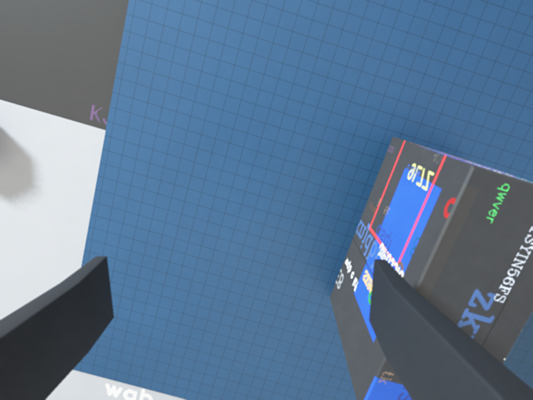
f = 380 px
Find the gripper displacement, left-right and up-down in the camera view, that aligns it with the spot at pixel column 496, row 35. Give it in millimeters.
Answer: right 125 millimeters, up 94 millimeters
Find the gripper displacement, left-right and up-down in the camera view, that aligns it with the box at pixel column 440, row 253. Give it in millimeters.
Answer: right 69 millimeters, up 11 millimeters
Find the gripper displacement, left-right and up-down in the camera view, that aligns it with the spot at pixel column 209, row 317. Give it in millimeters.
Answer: left 29 millimeters, down 72 millimeters
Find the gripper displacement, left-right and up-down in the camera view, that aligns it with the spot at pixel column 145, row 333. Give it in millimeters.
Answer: left 71 millimeters, down 85 millimeters
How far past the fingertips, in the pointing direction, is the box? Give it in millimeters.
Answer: around 6 millimeters
